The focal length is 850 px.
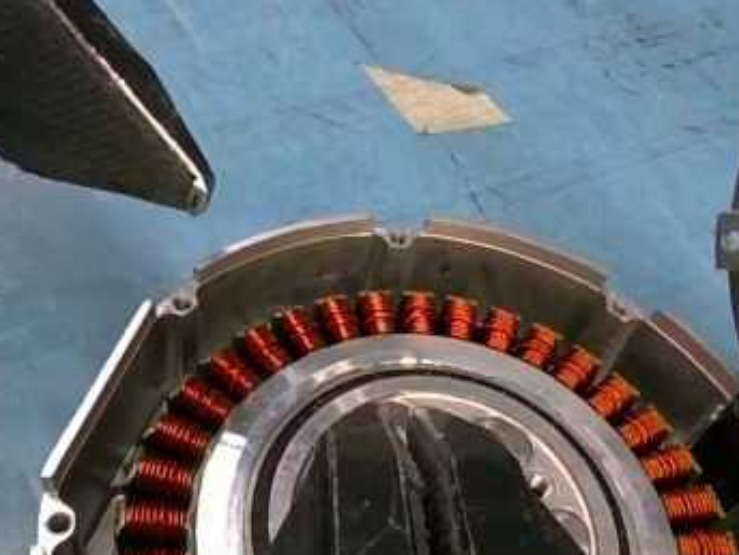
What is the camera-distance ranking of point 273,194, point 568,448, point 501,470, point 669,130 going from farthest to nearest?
point 669,130 → point 273,194 → point 568,448 → point 501,470

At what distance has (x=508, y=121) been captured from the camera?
204 mm

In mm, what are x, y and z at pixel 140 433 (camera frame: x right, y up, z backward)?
(-30, -20, -106)

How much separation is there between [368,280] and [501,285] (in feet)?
0.067

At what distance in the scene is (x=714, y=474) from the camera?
4.65 inches

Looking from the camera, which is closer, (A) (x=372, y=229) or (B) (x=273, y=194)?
(A) (x=372, y=229)

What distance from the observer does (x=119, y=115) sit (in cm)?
11.8

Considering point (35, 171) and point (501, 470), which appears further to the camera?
point (35, 171)

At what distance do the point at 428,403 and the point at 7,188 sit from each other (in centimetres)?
10.2

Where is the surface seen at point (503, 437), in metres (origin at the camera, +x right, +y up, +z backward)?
(0.017, -0.021, -0.109)

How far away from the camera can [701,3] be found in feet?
0.835

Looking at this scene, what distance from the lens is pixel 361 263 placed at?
12.6 centimetres

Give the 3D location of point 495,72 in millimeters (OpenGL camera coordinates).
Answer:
(31, 50, -217)

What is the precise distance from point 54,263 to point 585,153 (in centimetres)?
12.0

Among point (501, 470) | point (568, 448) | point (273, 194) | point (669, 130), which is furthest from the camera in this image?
point (669, 130)

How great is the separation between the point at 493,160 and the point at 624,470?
97 millimetres

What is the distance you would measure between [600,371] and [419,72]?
106 mm

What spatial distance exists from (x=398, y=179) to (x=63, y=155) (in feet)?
0.259

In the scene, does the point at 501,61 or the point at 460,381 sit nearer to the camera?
the point at 460,381

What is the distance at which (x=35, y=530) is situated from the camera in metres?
0.120

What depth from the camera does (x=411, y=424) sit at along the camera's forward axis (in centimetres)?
9.6

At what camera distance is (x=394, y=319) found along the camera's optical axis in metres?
0.124

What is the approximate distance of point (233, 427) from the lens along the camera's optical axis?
4.14 inches
